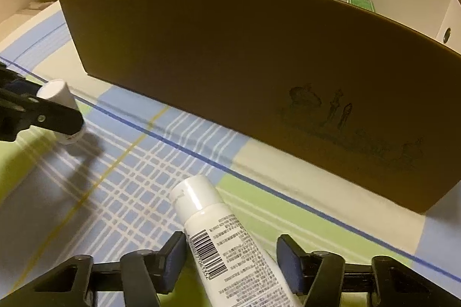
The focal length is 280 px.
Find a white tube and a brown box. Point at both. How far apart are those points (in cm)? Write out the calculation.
White tube: pixel (228, 251), depth ≈ 12.5 cm
Brown box: pixel (270, 70), depth ≈ 15.2 cm
Difference in the image plane ≈ 9.6 cm
Depth difference = 15.2 - 12.5 = 2.7 cm
Total distance = √(difference in the image plane² + depth difference²) = √(9.6² + 2.7²) = 10.0 cm
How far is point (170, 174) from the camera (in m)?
0.197
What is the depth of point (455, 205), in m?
0.179
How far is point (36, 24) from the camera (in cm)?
35.5
